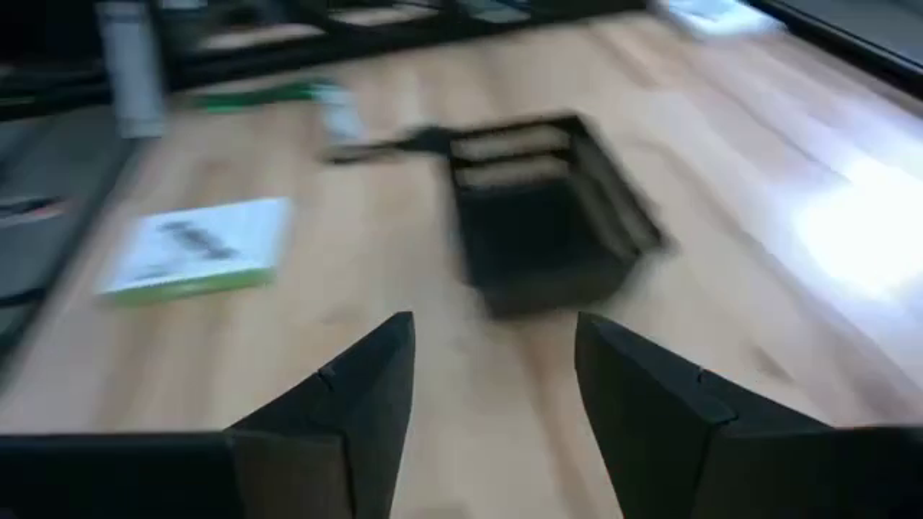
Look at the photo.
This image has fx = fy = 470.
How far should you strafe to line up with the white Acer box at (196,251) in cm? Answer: 20.1 to the left
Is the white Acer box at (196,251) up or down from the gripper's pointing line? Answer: down
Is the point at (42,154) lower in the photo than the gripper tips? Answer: no
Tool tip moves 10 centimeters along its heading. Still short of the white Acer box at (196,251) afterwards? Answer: yes
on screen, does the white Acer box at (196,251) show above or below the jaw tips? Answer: above
